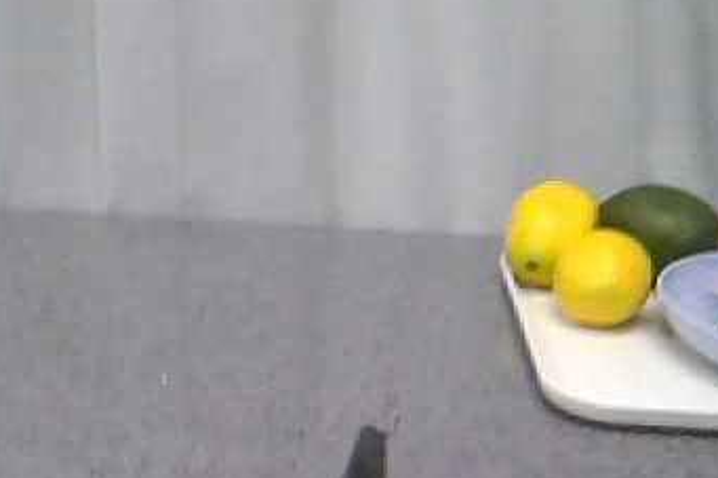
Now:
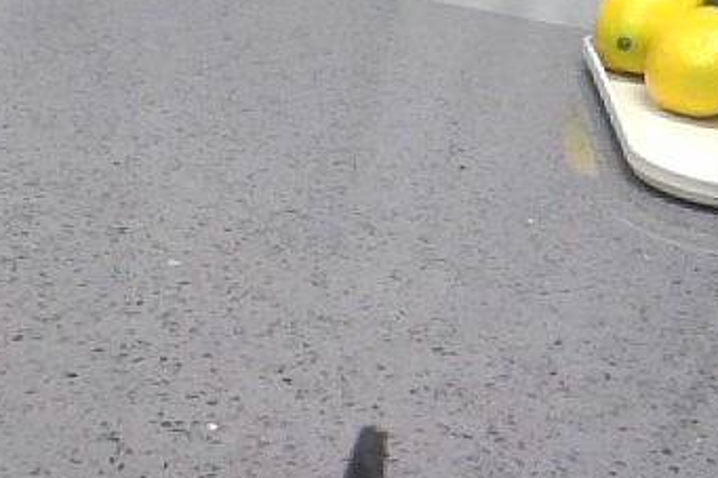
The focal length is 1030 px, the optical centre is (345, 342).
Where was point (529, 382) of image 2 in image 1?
out of view
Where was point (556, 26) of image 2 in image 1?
[477, 239]
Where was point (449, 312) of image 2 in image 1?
out of view
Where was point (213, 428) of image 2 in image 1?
out of view
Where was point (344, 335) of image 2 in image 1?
out of view
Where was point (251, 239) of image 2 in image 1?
out of view
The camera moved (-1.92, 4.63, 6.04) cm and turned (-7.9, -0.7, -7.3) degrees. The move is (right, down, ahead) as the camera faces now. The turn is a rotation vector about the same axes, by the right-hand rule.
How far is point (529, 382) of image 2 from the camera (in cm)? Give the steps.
Match in image 1: out of view, so can't triangulate
Estimated depth ≈ 28.9 cm
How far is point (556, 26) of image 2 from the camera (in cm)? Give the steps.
Match in image 1: (477, 239)
Lens distortion: small
With the camera's turn undone = (477, 239) rotated by (7.9, 0.7, 7.3) degrees = (514, 112)
Disparity in y = 112 - 26 = 86 px
Pixels from centre = 112 - 342 = -230 px
Depth = (focal length × move down - pixels from centre × move ahead) / disparity = (1030 × 4.63 - (-230) × 6.04) / 86 = (4768.9 - (-1389.2)) / 86 = 6158.1 / 86 = 71.6 cm
